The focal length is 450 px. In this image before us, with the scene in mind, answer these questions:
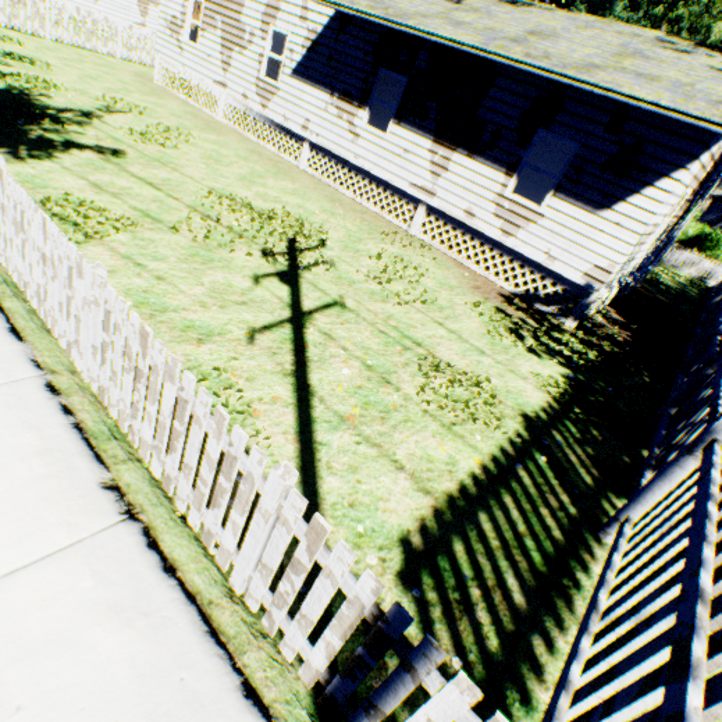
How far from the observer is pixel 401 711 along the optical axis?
3.04 meters

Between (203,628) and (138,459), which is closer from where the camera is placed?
(203,628)

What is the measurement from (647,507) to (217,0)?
786 inches

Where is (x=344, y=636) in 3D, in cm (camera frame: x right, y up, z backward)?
(-10, -154, -251)

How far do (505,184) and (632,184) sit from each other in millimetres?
2687

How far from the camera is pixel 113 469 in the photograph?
350 centimetres

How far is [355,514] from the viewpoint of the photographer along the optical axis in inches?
166

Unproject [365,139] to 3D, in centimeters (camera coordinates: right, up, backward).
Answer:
(8, 667, -1334)

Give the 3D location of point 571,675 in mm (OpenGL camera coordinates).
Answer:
(1445, -2183, -3238)

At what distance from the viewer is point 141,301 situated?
18.6 feet

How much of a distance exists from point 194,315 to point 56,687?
169 inches

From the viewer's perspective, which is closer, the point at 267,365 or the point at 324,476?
the point at 324,476

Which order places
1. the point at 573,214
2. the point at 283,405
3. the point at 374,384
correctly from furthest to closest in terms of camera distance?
the point at 573,214 → the point at 374,384 → the point at 283,405

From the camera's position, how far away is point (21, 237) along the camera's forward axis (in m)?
4.52

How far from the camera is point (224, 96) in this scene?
54.7ft

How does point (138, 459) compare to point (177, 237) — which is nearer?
point (138, 459)

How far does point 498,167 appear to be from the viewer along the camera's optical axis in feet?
36.9

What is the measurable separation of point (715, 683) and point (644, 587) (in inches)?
60.4

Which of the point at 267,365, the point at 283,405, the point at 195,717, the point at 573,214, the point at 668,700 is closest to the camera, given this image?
the point at 668,700

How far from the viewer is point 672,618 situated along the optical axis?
2.79m

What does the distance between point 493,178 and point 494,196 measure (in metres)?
0.44

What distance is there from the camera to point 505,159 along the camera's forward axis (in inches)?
438

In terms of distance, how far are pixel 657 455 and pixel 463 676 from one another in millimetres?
5577
